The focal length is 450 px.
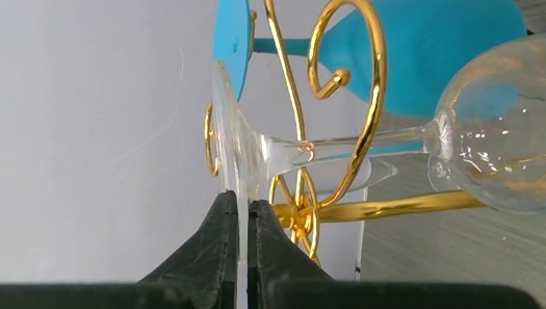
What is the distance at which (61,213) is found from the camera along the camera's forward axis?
2.131 ft

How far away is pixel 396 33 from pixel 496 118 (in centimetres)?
10.8

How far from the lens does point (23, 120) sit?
61.3 centimetres

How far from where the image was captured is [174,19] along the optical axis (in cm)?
66.9

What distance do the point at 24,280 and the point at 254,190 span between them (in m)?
0.64

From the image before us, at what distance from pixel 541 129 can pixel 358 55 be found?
0.12 meters

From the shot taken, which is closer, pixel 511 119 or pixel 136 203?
pixel 511 119

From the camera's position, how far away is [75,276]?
2.196 ft

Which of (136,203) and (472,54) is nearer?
(472,54)

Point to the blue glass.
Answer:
[434,27]

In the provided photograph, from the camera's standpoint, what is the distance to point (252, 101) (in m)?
0.73

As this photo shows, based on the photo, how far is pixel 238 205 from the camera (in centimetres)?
12.9

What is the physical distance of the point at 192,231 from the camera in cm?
72.7

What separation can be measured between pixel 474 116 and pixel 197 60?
0.58 metres

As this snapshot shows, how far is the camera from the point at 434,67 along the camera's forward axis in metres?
0.25

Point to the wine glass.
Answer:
(529, 125)

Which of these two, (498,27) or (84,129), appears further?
(84,129)

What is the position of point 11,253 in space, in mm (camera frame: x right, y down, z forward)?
(-379, 143, 632)

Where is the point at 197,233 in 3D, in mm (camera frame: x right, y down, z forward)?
(-18, 19, 106)
